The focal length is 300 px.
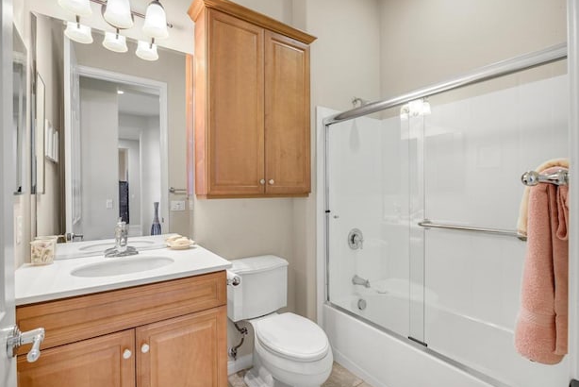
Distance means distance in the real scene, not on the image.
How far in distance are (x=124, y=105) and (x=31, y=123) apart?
45cm

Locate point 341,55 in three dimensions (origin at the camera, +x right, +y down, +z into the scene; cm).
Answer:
(42, -112, 240)

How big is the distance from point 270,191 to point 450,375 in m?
1.38

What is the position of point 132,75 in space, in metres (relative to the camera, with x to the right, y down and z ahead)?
(-0.90, -0.68, 1.69)

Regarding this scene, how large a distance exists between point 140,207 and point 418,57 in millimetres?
2375

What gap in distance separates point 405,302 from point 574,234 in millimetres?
1696

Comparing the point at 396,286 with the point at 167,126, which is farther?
the point at 396,286

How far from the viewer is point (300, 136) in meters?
2.07

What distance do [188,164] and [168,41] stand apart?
750 millimetres

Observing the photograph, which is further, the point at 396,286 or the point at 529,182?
the point at 396,286

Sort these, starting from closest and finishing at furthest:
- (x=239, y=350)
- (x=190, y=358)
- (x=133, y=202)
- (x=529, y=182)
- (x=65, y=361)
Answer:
(x=529, y=182)
(x=65, y=361)
(x=190, y=358)
(x=133, y=202)
(x=239, y=350)

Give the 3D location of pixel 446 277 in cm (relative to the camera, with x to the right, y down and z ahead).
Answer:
(110, 59, 208)

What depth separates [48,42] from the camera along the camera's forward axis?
4.77 ft

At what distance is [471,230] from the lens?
6.50ft

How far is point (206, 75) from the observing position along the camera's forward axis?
169cm

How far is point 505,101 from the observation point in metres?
1.86

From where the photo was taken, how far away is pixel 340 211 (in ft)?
7.62

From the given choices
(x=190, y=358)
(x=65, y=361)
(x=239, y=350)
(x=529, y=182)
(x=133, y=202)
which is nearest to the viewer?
(x=529, y=182)

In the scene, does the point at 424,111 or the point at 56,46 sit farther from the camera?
the point at 424,111

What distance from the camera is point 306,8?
2.19m

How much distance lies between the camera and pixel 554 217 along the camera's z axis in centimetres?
83

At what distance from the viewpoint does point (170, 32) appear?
70.2 inches

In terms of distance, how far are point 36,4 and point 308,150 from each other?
5.40 feet
